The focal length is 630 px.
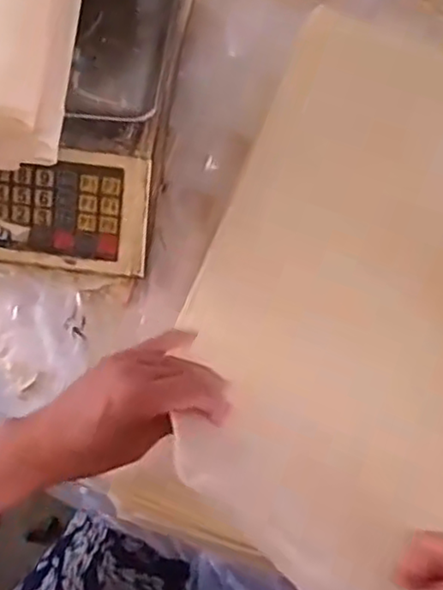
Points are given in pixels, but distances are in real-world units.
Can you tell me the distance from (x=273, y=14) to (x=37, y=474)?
18.14 inches

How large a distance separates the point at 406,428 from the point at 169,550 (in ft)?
0.901

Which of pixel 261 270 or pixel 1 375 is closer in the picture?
pixel 1 375

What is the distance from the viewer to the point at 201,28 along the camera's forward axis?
0.572m

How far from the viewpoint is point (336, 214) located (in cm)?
66.9

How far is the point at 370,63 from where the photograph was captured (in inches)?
24.59

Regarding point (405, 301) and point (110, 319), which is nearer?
point (110, 319)

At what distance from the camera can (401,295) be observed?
25.97 inches

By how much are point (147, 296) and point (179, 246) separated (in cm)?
5.3

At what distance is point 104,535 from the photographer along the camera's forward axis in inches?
20.74

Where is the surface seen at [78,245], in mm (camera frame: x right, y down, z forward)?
(-115, -42, 499)

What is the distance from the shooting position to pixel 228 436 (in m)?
0.683

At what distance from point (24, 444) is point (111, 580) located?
0.570 feet

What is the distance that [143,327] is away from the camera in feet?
1.656

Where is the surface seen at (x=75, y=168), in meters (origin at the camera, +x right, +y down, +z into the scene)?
(-0.114, -0.101, 0.481)

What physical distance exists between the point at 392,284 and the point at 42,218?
36.7 centimetres

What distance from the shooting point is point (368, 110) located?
2.101 feet

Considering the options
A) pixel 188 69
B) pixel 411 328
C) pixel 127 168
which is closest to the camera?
pixel 127 168

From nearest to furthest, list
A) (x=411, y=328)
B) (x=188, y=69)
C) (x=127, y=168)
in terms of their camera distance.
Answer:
(x=127, y=168), (x=188, y=69), (x=411, y=328)

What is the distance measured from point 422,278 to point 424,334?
0.057 meters

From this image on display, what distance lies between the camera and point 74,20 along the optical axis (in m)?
0.453

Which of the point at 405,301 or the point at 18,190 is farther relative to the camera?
the point at 405,301

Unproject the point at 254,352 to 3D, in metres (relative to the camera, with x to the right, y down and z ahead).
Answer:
(0.036, 0.059, 0.687)
